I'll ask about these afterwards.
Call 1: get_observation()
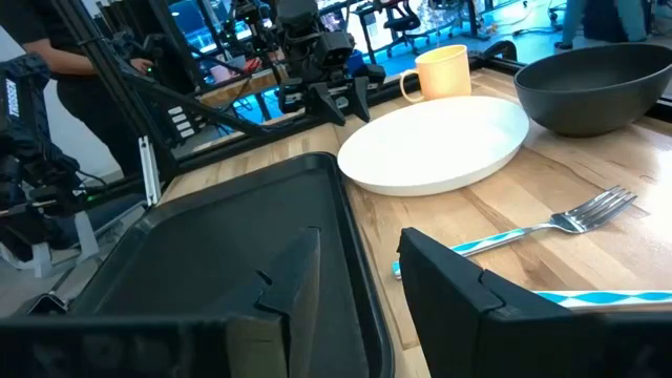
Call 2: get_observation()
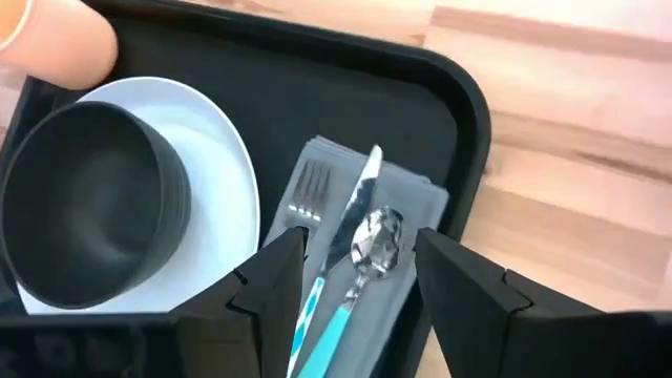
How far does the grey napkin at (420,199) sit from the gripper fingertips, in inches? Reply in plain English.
The grey napkin at (420,199) is 5.9 in away.
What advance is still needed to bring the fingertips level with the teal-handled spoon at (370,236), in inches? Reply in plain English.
About 5.1 in, forward only.
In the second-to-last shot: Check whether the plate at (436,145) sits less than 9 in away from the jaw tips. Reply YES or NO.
NO
